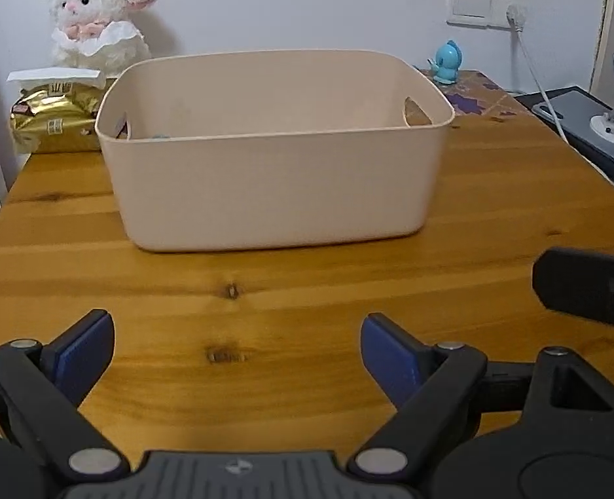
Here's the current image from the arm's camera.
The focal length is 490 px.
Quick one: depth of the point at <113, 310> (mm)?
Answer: 364 mm
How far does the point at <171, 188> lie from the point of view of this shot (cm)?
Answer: 36.4 cm
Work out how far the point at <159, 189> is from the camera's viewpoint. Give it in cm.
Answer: 36.3 cm
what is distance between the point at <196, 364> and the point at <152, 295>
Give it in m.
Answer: 0.081 m
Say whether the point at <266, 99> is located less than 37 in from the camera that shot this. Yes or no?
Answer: yes
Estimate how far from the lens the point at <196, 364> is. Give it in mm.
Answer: 333 mm
